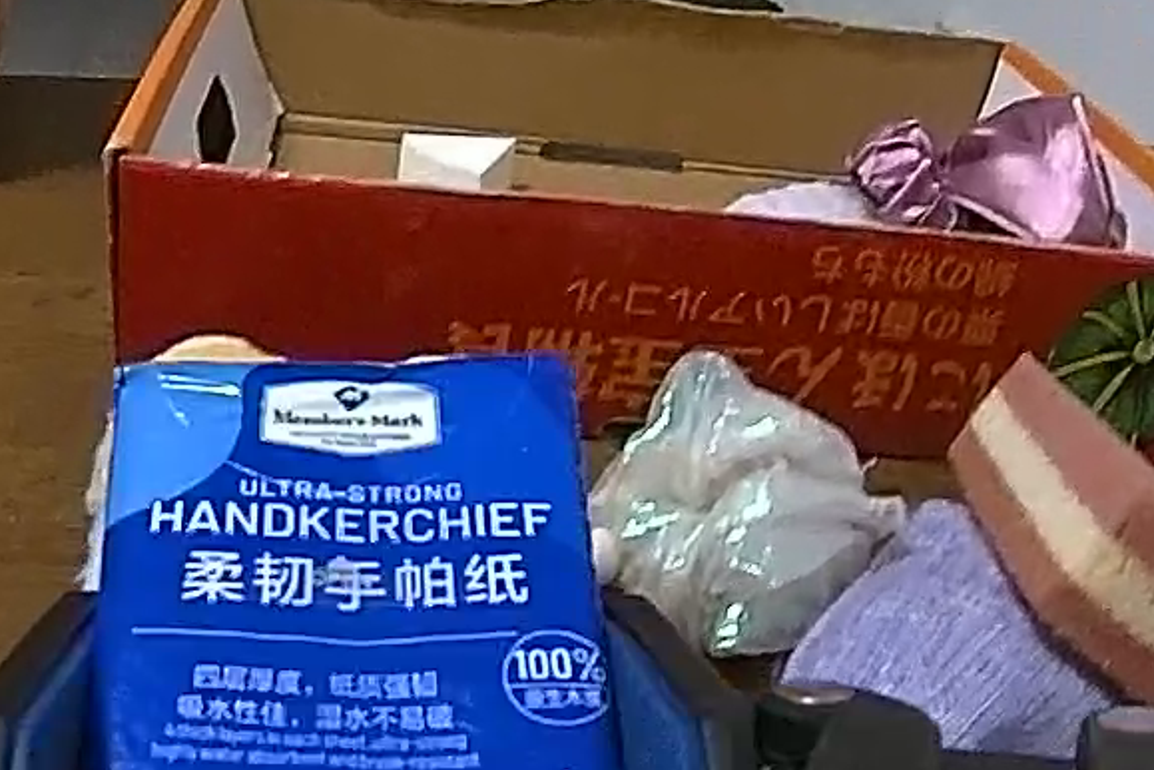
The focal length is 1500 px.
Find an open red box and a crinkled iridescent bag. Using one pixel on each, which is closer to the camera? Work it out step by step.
Open red box: at (670, 288), depth ≈ 37.8 cm
Crinkled iridescent bag: at (718, 497), depth ≈ 29.7 cm
Compare the depths: 29.7 < 37.8
Closer: crinkled iridescent bag
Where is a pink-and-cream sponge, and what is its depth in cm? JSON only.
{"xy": [1145, 557], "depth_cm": 24.6}
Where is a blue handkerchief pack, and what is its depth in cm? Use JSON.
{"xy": [357, 643], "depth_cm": 13.8}
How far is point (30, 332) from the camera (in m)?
0.433
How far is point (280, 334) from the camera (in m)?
0.388
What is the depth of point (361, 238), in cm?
37.5
